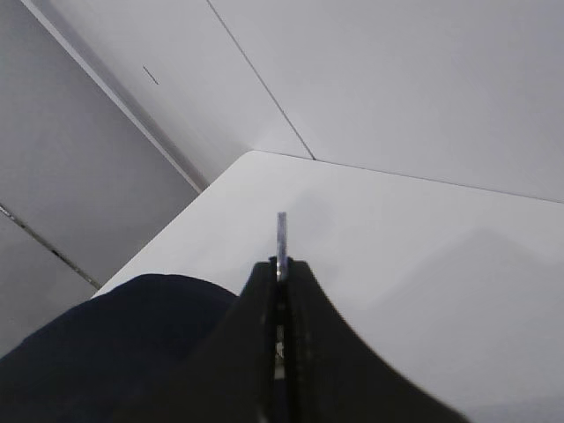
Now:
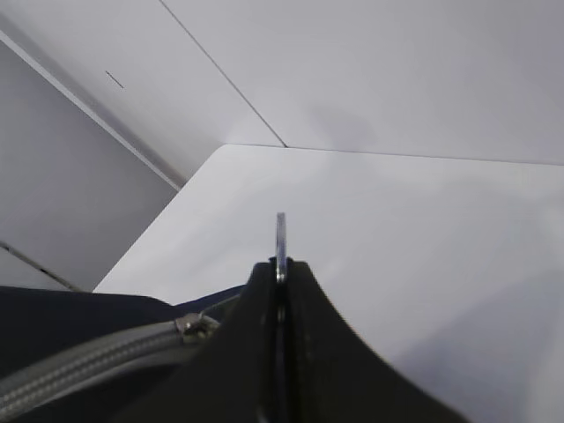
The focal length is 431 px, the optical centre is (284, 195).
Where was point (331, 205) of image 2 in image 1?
[355, 222]
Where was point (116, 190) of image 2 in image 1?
[138, 184]
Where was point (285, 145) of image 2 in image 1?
[313, 158]
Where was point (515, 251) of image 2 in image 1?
[546, 291]
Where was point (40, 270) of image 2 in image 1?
[52, 251]
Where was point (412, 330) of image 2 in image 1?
[431, 359]
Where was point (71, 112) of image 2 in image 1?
[104, 103]
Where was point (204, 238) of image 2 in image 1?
[222, 241]
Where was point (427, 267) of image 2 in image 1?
[452, 297]
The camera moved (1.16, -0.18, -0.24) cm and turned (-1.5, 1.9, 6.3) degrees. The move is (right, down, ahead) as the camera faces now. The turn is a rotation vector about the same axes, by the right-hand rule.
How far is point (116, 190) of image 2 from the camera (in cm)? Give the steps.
Same point in image 1: (138, 184)
Lens distortion: small
Corrected for the turn = (138, 184) rotated by (1.5, -1.9, -6.3) degrees = (121, 190)
Shift in x = 121 - 116 = 5 px, too small to triangulate
Estimated depth ≈ 116.0 cm
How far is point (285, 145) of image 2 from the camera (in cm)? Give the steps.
Same point in image 1: (313, 158)
Lens distortion: small
Corrected for the turn = (313, 158) rotated by (1.5, -1.9, -6.3) degrees = (294, 145)
Shift in x = 294 - 285 = 9 px, too small to triangulate
Estimated depth ≈ 60.3 cm
